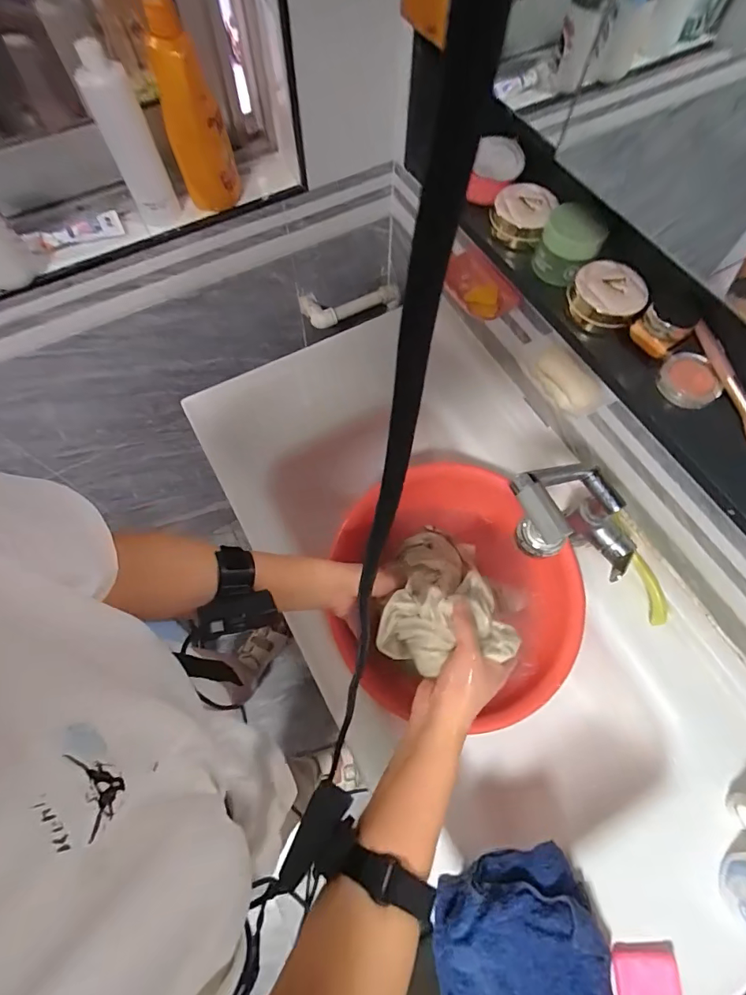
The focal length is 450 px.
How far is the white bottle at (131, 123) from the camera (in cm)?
64.5
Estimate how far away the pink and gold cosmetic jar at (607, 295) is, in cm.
47.5
